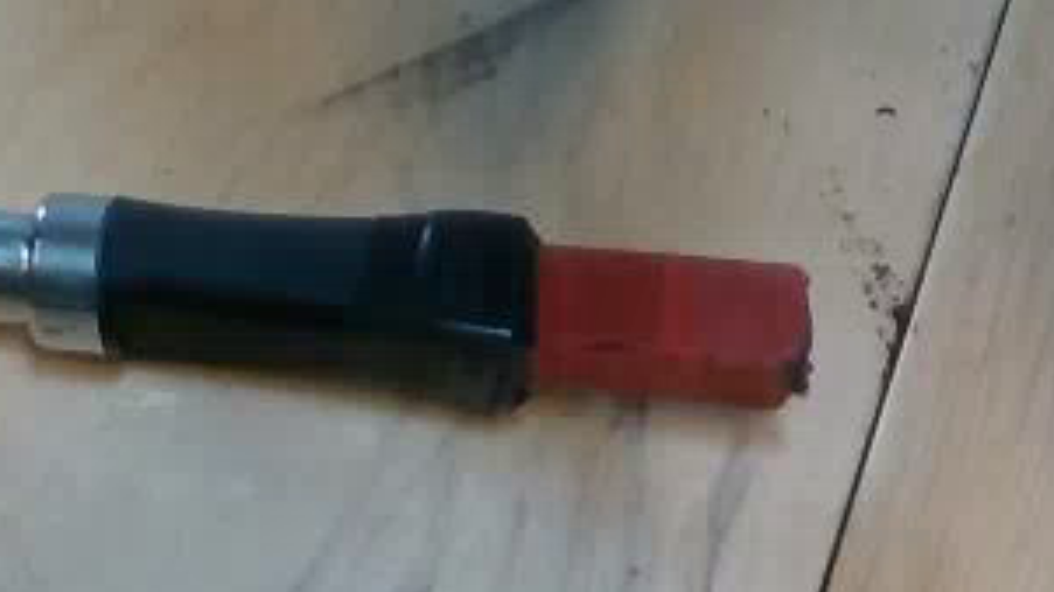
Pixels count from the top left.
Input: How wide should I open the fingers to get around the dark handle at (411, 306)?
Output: Best guess: 2.6cm.
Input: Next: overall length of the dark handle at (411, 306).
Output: It comes to about 7.0cm.
